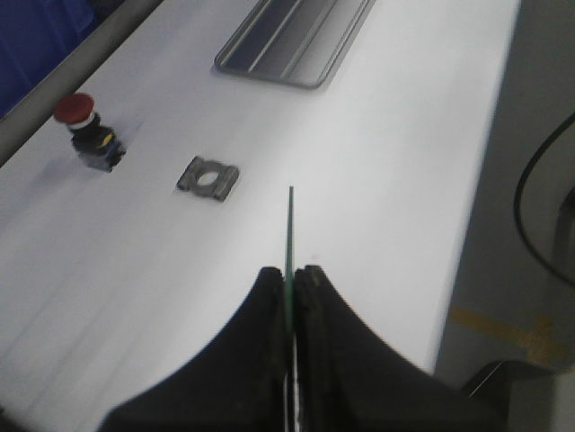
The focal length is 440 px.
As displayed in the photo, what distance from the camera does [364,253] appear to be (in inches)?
14.88

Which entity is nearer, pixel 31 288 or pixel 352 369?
pixel 352 369

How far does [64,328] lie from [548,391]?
0.72 meters

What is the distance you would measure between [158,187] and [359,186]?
0.20 metres

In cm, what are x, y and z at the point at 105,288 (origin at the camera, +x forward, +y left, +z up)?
(38.7, 15.8, -7.9)

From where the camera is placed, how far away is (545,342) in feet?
3.38

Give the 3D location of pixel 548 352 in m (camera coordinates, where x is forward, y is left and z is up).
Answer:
(1.016, -0.592, -0.351)

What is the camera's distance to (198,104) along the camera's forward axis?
51.6cm

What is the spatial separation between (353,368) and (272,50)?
1.757ft

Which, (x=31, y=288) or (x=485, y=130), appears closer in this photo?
(x=31, y=288)

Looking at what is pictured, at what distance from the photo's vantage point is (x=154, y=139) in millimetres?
489

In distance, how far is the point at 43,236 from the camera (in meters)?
0.43

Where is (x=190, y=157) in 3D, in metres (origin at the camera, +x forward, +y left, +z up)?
(0.469, 0.104, 0.043)

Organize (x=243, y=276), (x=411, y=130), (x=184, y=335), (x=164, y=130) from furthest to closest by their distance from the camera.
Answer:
(x=164, y=130), (x=411, y=130), (x=243, y=276), (x=184, y=335)

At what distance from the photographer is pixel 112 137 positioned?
451mm

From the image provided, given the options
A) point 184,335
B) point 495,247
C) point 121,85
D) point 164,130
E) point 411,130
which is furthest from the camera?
point 495,247

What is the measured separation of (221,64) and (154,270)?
28.3 cm

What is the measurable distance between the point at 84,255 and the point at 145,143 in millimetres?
139

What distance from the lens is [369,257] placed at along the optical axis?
37.4 centimetres

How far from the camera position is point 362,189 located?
0.42 metres

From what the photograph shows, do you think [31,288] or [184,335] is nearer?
[184,335]

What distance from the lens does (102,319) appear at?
1.211ft

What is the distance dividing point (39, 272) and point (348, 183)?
0.29 m
